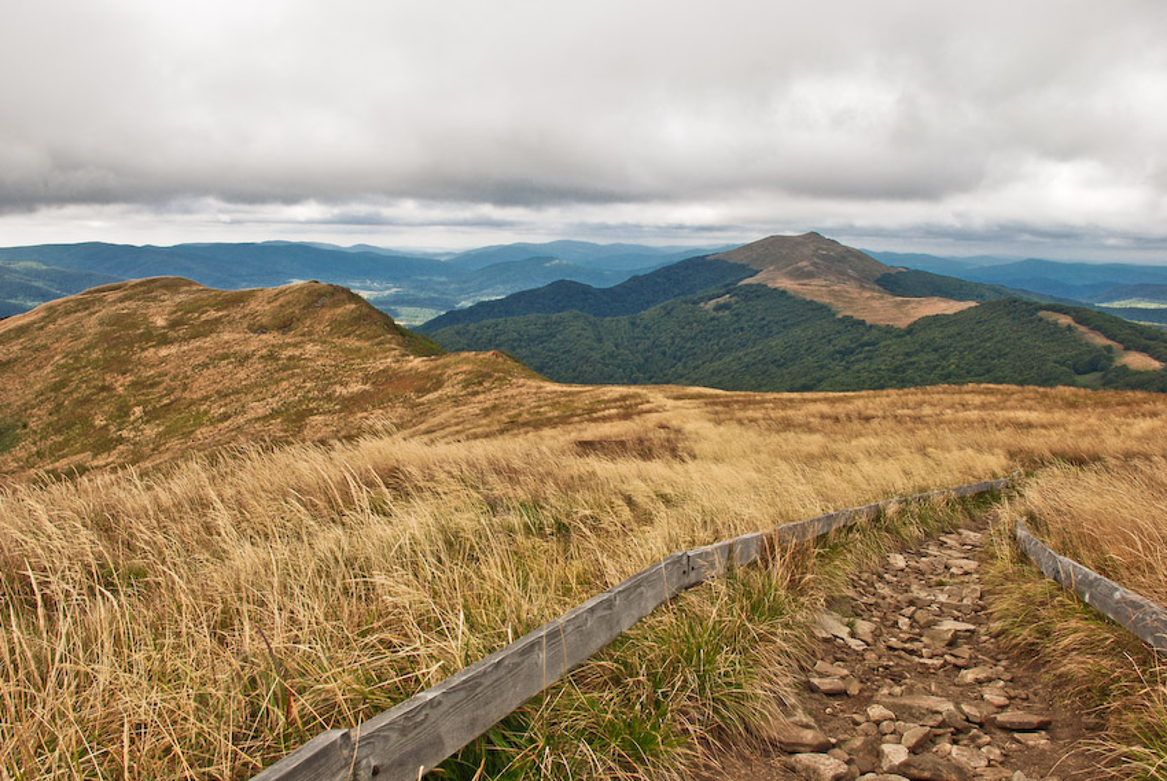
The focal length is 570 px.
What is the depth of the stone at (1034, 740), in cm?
389.1
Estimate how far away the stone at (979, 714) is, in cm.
426.2
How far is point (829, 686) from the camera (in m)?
4.598
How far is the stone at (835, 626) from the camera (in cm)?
558.8
